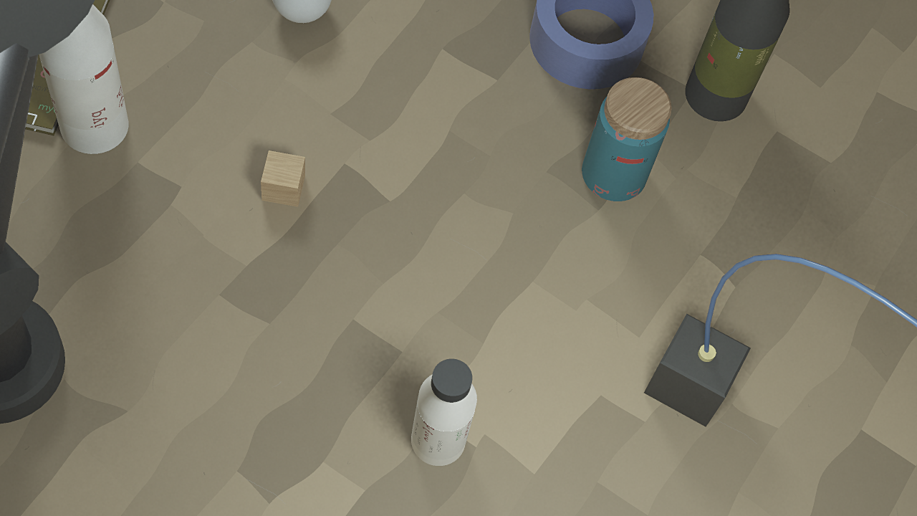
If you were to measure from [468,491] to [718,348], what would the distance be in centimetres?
23.3

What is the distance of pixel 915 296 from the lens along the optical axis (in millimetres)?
1306

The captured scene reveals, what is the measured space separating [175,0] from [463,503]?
21.83 inches

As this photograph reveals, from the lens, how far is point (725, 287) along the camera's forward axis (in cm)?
129.3

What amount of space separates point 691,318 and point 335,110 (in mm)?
382

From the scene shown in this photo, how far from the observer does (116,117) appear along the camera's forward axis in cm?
127.1

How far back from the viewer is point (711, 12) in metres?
1.43

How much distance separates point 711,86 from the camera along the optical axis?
4.372ft

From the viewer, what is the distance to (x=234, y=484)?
1.17m

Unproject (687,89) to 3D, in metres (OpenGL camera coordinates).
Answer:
(0.215, 0.158, -1.377)

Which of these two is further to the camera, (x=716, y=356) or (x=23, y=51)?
(x=716, y=356)

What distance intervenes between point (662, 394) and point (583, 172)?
0.22 metres

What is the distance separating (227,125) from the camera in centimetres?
132.3

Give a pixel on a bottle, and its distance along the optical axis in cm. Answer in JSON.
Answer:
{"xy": [444, 413], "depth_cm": 110.2}

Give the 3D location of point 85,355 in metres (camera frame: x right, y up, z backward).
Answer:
(-0.307, -0.081, -1.209)

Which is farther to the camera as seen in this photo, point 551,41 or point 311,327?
point 551,41

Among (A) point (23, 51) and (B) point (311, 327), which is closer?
(A) point (23, 51)

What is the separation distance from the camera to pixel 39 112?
1298mm
